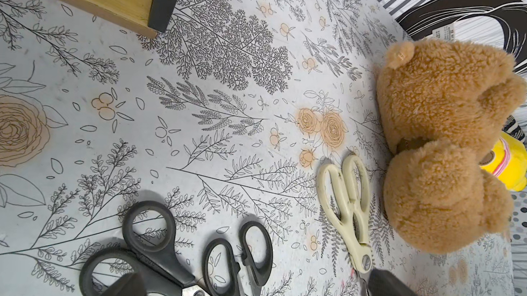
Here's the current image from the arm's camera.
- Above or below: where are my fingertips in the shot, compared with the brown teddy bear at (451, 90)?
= below
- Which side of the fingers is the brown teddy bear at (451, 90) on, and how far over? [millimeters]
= 218 right
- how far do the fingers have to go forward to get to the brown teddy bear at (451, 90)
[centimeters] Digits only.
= 20.0
